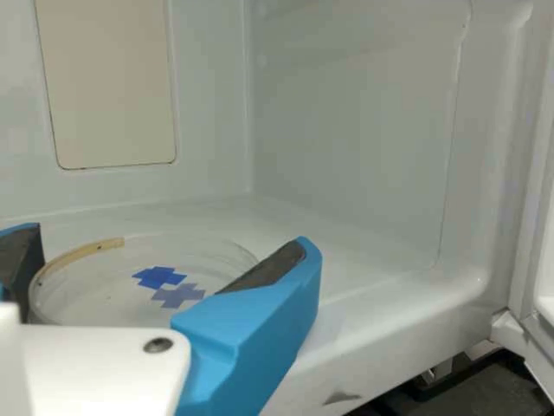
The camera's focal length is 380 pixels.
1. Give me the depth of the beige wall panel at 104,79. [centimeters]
Estimated at 33.6 centimeters.
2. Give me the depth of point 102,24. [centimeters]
Estimated at 32.7 centimeters.
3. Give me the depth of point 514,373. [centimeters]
Estimated at 21.7 centimeters.
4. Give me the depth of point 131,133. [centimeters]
Estimated at 35.6 centimeters.
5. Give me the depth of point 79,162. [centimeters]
Estimated at 34.1 centimeters.
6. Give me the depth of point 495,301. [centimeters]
Estimated at 21.7 centimeters.
